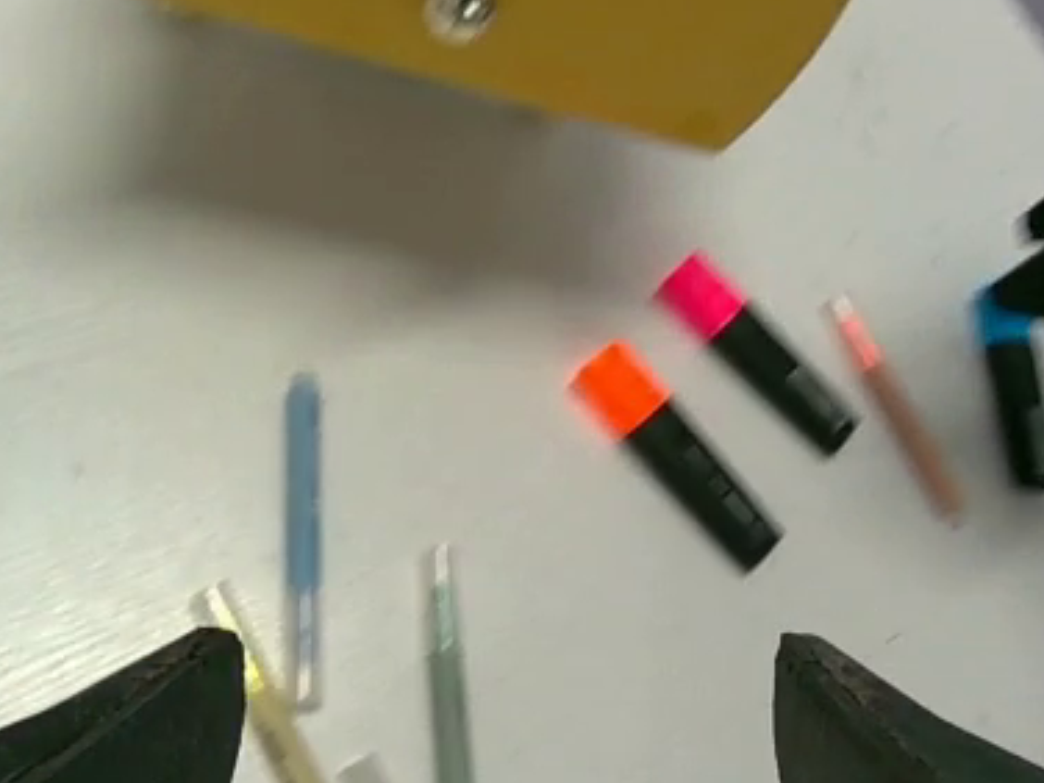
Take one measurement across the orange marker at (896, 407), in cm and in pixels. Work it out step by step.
Physical size ≈ 11.5 cm
Endpoints: (836, 301), (959, 518)
Size in pixels = sqrt((959 - 836)^2 + (518 - 301)^2) = 249 px
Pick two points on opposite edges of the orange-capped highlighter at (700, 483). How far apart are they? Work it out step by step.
Physical size ≈ 10.4 cm
Endpoints: (594, 359), (764, 558)
Size in pixels = sqrt((764 - 594)^2 + (558 - 359)^2) = 262 px
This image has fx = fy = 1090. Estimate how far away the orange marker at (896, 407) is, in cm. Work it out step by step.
Depth = focal length * physical size / size in pixels = 1090 * 11.5 / 249 = 50.3 cm
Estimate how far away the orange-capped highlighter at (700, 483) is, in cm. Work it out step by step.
Depth = focal length * physical size / size in pixels = 1090 * 10.4 / 262 = 43.3 cm
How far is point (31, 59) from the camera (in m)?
0.403
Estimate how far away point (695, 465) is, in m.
0.434
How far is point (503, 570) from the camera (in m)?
0.404
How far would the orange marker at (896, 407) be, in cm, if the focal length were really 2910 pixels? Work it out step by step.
Depth = focal length * physical size / size in pixels = 2910 * 11.5 / 249 = 134.4 cm
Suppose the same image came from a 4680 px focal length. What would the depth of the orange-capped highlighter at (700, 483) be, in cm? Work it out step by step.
Depth = focal length * physical size / size in pixels = 4680 * 10.4 / 262 = 185.8 cm
